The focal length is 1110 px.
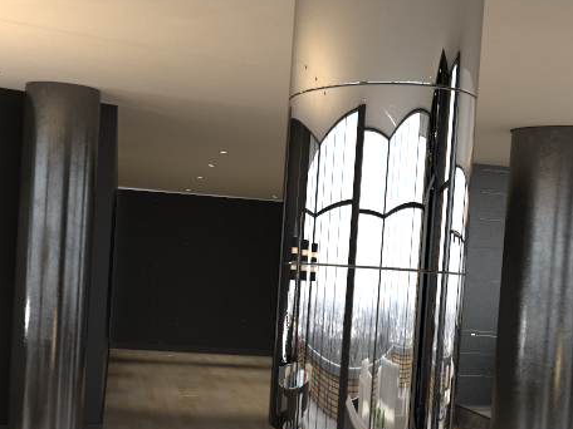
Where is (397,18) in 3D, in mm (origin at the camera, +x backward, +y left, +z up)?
(-3610, -357, 622)

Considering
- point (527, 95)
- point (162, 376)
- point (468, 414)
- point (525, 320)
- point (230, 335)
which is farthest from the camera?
point (230, 335)

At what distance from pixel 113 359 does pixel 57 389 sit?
8744mm

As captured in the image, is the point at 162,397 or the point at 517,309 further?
the point at 162,397

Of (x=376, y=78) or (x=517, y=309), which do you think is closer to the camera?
(x=376, y=78)

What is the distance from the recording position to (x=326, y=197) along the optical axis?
12.2 feet

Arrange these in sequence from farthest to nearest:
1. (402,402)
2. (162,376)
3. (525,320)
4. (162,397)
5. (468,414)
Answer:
1. (162,376)
2. (162,397)
3. (468,414)
4. (525,320)
5. (402,402)

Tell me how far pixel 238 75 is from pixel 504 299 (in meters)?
2.92

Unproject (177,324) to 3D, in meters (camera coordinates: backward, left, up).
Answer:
(-19.16, 1.87, -1.90)

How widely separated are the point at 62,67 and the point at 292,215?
13.7 feet

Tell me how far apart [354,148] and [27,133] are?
519cm

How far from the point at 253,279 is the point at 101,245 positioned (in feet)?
33.9

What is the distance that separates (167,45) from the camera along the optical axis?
262 inches

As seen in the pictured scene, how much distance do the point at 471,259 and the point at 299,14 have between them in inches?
306

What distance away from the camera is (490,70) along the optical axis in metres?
6.66

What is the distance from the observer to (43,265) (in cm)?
822

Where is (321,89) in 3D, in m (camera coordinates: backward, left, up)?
(-3.79, -0.12, 0.42)

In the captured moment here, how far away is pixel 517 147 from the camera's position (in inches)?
349

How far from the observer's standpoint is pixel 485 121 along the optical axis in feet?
28.3

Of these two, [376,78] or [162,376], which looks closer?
[376,78]

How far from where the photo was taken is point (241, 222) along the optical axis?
63.7 feet

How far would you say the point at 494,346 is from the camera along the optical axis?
1146 cm

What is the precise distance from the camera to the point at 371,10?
12.0ft
